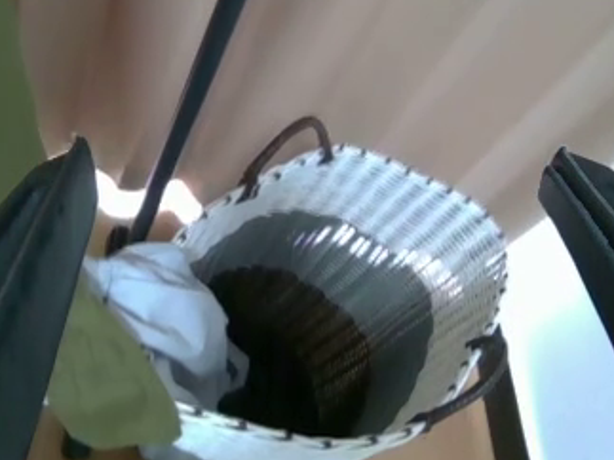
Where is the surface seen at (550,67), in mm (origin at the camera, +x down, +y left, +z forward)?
(-237, -353, 907)

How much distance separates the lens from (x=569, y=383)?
104.5 centimetres

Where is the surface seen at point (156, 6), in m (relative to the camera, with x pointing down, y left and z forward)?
(-0.313, 0.211, 0.846)

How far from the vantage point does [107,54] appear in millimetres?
923

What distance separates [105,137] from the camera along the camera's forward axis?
3.581 ft

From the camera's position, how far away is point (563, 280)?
1081mm

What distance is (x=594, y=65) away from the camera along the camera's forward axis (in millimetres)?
900

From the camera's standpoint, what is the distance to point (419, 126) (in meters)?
1.01

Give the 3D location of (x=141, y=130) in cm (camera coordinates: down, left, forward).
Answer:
(-17.7, 29.2, 107.6)

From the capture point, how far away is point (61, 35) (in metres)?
0.87

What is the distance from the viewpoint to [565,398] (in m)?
1.05

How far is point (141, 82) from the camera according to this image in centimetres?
97.8
